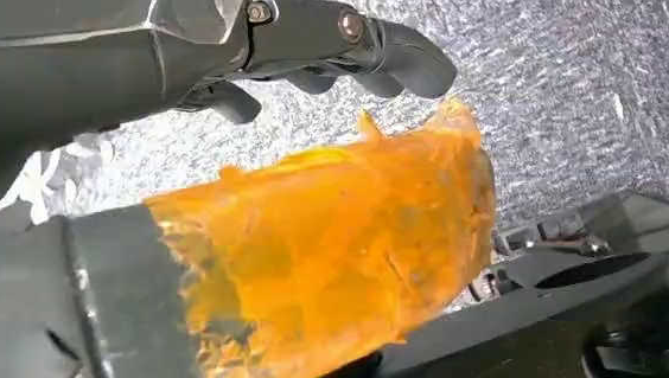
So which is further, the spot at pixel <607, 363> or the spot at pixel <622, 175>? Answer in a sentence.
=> Comparing the spot at pixel <607, 363> with the spot at pixel <622, 175>, the object at greater depth is the spot at pixel <622, 175>.
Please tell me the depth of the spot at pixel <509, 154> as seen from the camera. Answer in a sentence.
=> The spot at pixel <509, 154> has a depth from the camera of 21.5 inches.
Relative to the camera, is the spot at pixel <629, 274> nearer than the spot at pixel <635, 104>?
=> Yes.
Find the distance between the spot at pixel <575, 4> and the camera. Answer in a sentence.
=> Measured from the camera, the spot at pixel <575, 4> is 19.6 inches away.
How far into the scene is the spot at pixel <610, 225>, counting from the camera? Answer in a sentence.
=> From the viewpoint of this photo, the spot at pixel <610, 225> is 19.1 inches away.
